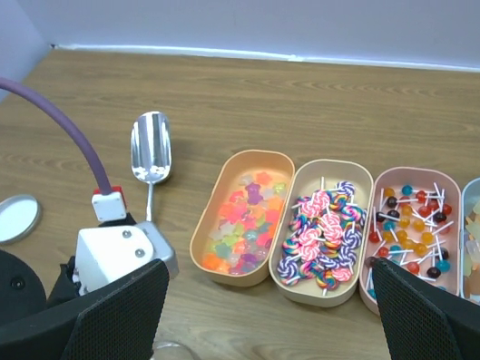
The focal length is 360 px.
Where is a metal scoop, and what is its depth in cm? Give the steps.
Position in the image: (151, 150)
Opposite edges: (131, 166), (171, 166)
Size in the image = 171 - 131 = 40 px
Real size ≈ 5.8 cm
Distance = focal length · real size / size in the image = 360 · 5.8 / 40 = 52.2 cm
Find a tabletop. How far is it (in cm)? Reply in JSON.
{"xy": [351, 109], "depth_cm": 58.1}
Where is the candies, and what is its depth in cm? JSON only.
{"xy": [247, 223], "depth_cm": 47.6}
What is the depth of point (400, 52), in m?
0.623
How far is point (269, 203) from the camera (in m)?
0.490
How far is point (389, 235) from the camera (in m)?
0.434
